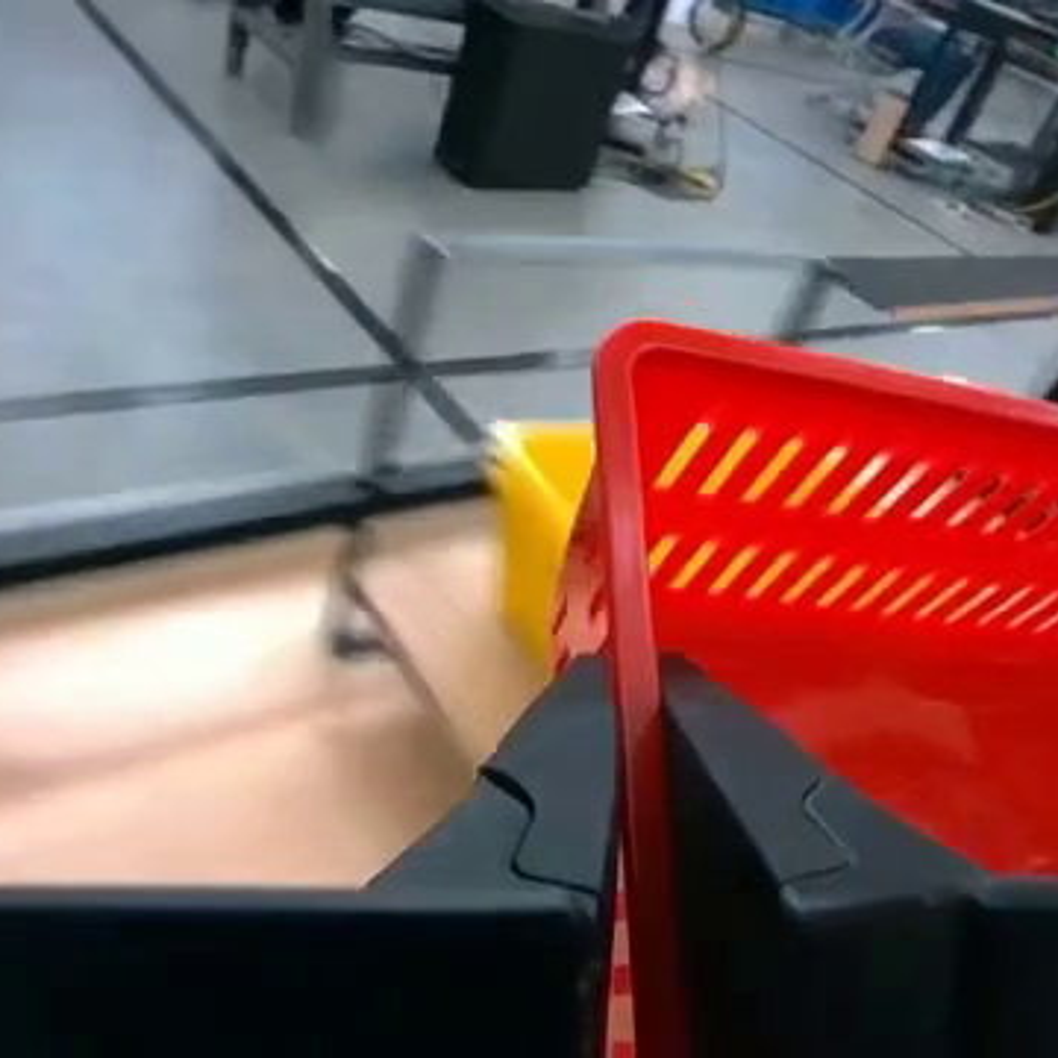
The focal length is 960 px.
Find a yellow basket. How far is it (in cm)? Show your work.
Location: (539, 451)
Edge pixels: (542, 424), (542, 665)
Size in pixels = 665 - 424 = 241 px
Physical size ≈ 9.0 cm
Depth = focal length · physical size / size in pixels = 960 · 9.0 / 241 = 35.9 cm
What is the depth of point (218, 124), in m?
2.91
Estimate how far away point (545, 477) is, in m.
0.35
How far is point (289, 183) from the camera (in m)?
2.70
